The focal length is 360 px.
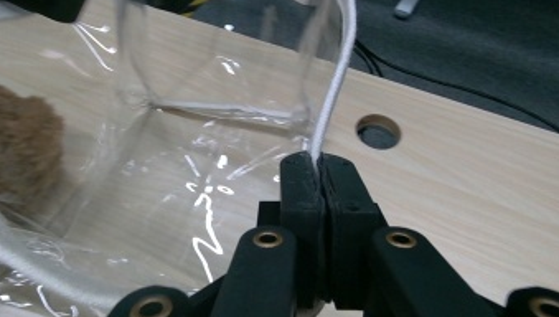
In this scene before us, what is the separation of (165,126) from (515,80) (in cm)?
146.0

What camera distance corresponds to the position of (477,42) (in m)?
1.511

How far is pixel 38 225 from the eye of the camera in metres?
0.321

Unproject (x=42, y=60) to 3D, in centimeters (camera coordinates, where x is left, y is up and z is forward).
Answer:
(29.9, 12.4, 45.1)

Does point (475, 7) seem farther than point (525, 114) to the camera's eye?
Yes

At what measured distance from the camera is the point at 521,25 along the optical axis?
158.1cm

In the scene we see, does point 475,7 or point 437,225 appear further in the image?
point 475,7

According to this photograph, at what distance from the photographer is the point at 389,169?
1.182 feet

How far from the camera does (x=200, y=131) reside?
0.387 m

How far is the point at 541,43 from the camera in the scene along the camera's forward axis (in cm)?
150.7

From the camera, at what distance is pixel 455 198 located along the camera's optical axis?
1.117ft

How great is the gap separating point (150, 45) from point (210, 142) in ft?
0.613

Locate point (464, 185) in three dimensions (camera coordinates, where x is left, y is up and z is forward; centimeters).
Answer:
(-18.1, -2.7, 34.9)

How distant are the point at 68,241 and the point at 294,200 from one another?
0.990ft

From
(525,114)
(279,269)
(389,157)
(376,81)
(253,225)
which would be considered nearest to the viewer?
(279,269)

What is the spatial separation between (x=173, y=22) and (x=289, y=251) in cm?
50.1

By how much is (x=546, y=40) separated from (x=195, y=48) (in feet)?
5.527

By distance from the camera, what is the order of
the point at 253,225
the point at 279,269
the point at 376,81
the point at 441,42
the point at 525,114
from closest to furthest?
the point at 279,269 → the point at 253,225 → the point at 376,81 → the point at 525,114 → the point at 441,42

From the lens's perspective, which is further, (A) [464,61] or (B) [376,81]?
(A) [464,61]

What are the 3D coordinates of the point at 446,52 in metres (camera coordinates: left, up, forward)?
(-0.688, 0.439, 1.467)

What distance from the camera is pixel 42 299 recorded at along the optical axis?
285 millimetres

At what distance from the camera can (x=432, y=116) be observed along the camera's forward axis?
0.403 m

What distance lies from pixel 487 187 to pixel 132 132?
1.204 ft
